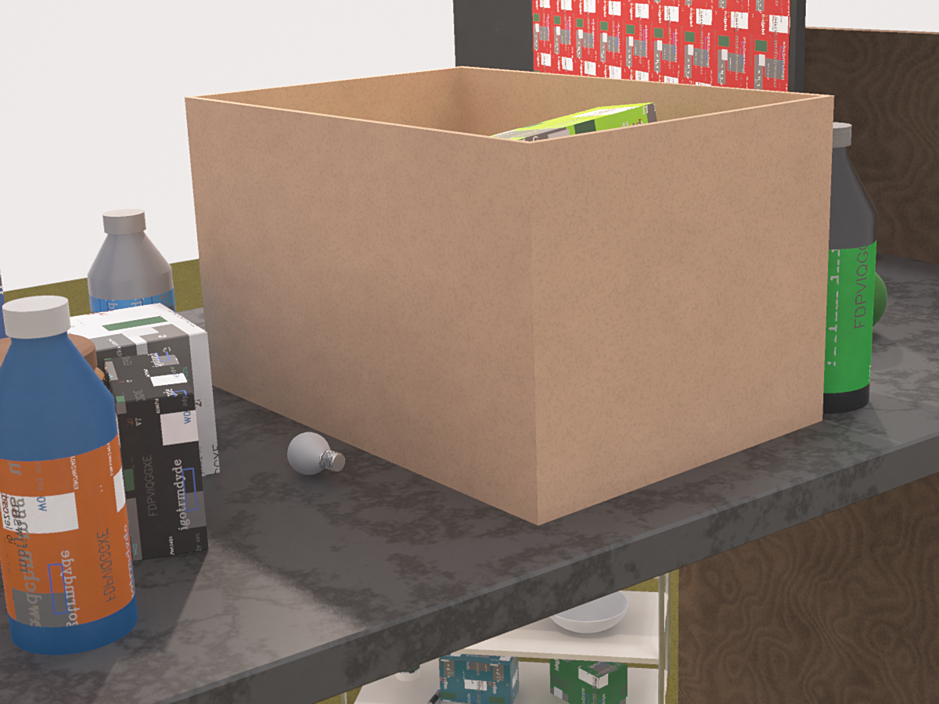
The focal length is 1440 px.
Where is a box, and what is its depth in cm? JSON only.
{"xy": [158, 454], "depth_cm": 79.0}
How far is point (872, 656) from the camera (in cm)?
158.1
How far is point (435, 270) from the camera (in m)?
0.857
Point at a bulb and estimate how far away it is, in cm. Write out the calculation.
Position in the image: (313, 454)
Endpoints: (287, 453), (341, 453)
Apparent span = 341 - 287 = 54 px
Actual span ≈ 3.6 cm
Distance = focal length × actual span / apparent span = 1440 × 3.6 / 54 = 96.0 cm
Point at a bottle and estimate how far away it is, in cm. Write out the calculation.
Position in the image: (60, 490)
Endpoints: (37, 296), (76, 653)
Apparent span = √((76 - 37)² + (653 - 296)²) = 359 px
Actual span ≈ 17.3 cm
Distance = focal length × actual span / apparent span = 1440 × 17.3 / 359 = 69.4 cm
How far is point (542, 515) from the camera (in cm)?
83.1
